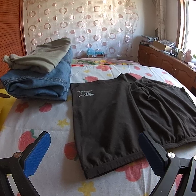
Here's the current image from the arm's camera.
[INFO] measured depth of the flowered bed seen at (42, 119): 0.189m
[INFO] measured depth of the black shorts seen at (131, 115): 0.198m
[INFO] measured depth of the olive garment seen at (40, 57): 0.179m
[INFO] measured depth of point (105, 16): 1.402m
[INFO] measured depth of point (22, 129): 0.163m
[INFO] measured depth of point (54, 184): 0.097m
